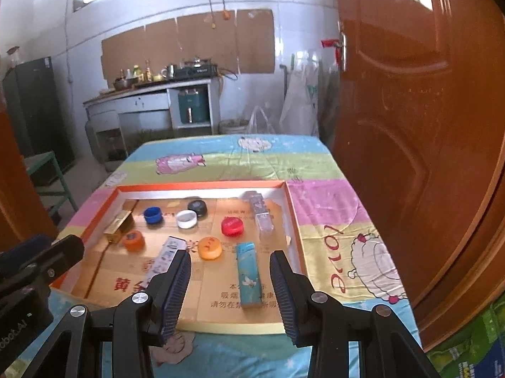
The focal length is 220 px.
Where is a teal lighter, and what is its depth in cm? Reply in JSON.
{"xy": [248, 275], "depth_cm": 22.7}
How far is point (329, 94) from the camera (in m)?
1.350
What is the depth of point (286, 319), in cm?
8.0
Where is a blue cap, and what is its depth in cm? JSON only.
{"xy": [154, 215], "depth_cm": 31.6}
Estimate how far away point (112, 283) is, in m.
0.232
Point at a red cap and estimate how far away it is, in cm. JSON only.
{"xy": [232, 227], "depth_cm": 28.8}
